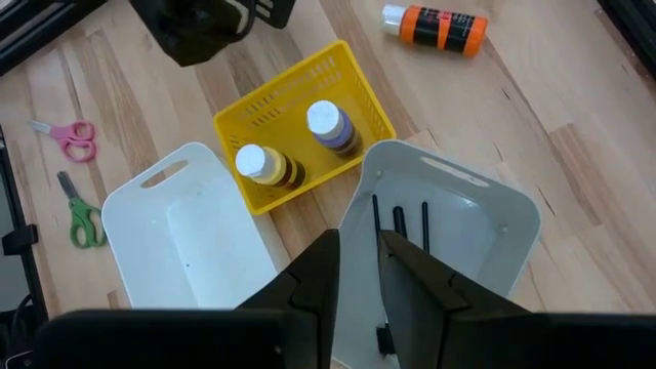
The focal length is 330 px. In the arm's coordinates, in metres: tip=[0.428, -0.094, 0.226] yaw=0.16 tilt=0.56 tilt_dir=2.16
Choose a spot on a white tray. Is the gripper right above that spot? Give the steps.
White tray: pixel (513, 231)
Going straight down, the gripper lands at: (398, 238)
Error right in the picture ≈ 0.096 m
Error up in the picture ≈ 0.007 m
Picture right, in the arm's axes = (cos(yaw), sin(yaw)) = (cos(0.16), sin(0.16)) = (0.987, 0.159)
Picture up, in the arm's axes = (-sin(yaw), cos(yaw)) = (-0.159, 0.987)
Move = error right × picture right + error up × picture up = 0.096 × (0.987, 0.159) + 0.007 × (-0.159, 0.987) = (0.094, 0.022) m
Goal = tip + move = (0.428, -0.094) + (0.094, 0.022) = (0.522, -0.072) m
Length of the move = √(0.094² + 0.022²) = 0.097 m
Lined up (within 0.02 m)? 0.097 ≥ 0.02, so no
